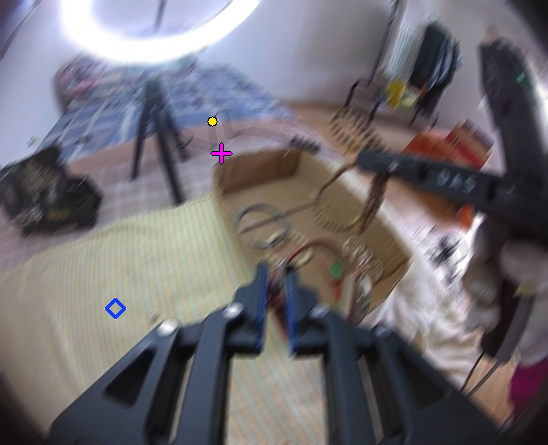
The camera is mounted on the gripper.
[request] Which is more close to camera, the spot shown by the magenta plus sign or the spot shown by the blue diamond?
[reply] the spot shown by the blue diamond
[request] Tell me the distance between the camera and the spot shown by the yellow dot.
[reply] 52.7 centimetres
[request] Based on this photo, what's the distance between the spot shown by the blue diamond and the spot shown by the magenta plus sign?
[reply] 33.9 centimetres
